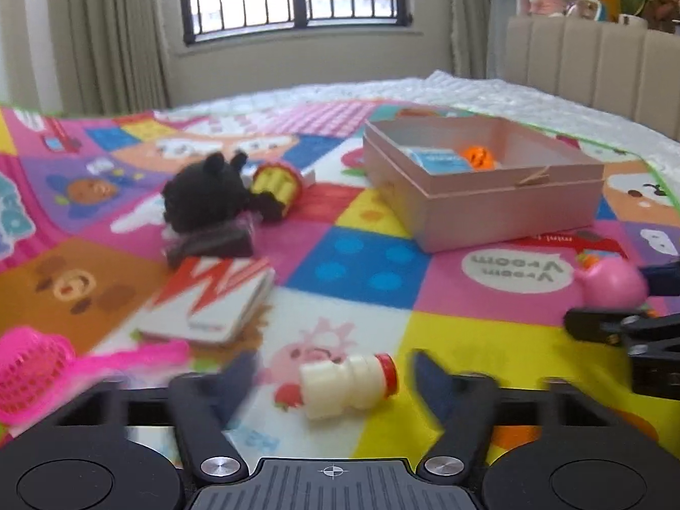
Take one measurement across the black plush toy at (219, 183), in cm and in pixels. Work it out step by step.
Actual size ~ 6.2 cm
Opposite edges: (215, 152), (224, 221)
Apparent size = sqrt((224 - 215)**2 + (221 - 152)**2) = 70 px
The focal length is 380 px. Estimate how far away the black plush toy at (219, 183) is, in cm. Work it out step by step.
Distance = focal length * actual size / apparent size = 380 * 6.2 / 70 = 33.7 cm
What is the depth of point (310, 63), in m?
2.039
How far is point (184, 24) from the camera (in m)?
1.751
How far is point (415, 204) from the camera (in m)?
0.299
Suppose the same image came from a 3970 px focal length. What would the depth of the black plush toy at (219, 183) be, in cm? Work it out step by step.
Distance = focal length * actual size / apparent size = 3970 * 6.2 / 70 = 351.6 cm
